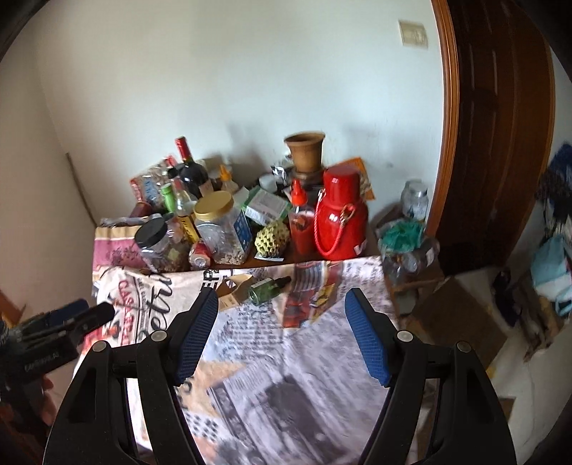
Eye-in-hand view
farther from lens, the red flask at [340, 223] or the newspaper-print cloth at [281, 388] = red flask
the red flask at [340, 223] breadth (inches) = 4.0
